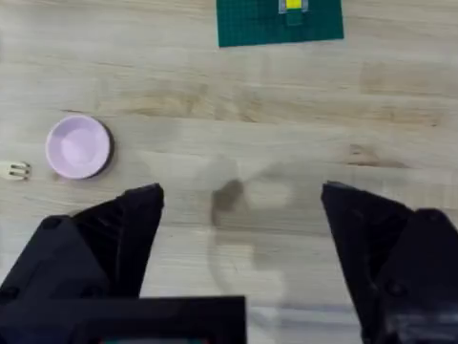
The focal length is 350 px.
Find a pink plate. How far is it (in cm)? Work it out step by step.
Position in the image: (77, 148)
Edges: (46, 147), (110, 147)
Apparent size = 110 − 46 = 64 px
Physical size ≈ 8.1 cm
Depth = focal length × physical size / apparent size = 350 × 8.1 / 64 = 44.3 cm
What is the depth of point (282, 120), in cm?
44.0
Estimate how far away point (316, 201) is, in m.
0.430
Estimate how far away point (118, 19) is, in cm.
45.4
